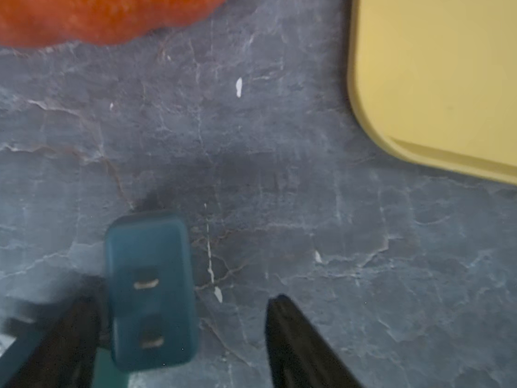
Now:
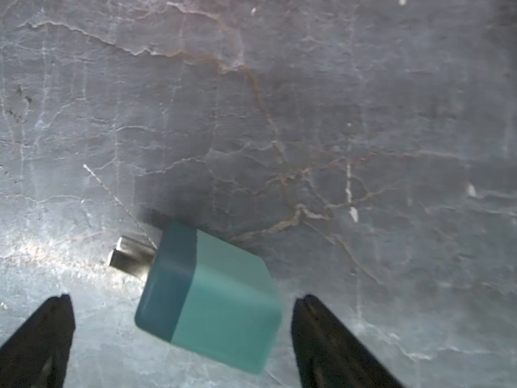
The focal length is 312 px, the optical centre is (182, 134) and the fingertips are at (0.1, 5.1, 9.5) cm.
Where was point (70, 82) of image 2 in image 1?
out of view
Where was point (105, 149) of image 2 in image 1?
out of view
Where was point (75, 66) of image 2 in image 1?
out of view
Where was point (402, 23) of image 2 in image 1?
[240, 112]
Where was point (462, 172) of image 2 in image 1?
[307, 240]
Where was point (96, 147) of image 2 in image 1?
out of view
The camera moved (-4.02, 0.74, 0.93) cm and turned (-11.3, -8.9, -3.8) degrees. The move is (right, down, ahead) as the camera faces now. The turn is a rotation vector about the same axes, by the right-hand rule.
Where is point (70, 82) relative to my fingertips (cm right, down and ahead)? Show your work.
Same point in image 1: out of view, so can't triangulate
Depth ≈ 14.4 cm
Right of the camera ≈ -5.2 cm
Down from the camera ≈ -2.2 cm
Offset = (right, down, depth) − fingertips = (-5.2, -2.2, 14.4) − (0.1, 5.1, 9.5) = (-5.3, -7.3, 4.9) cm
Between the fingers? no
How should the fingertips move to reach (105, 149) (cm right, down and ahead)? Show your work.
Same point in image 1: out of view, so can't triangulate
Depth ≈ 14.4 cm
Right of the camera = (x − centre x) × depth / focal length = (105 − 182) × 14.4 / 312 = -3.6 cm
Down from the camera = (y − centre y) × depth / focal length = (149 − 134) × 14.4 / 312 = 0.7 cm
Offset = (right, down, depth) − fingertips = (-3.6, 0.7, 14.4) − (0.1, 5.1, 9.5) = (-3.7, -4.4, 4.9) cm
Between the fingers? no
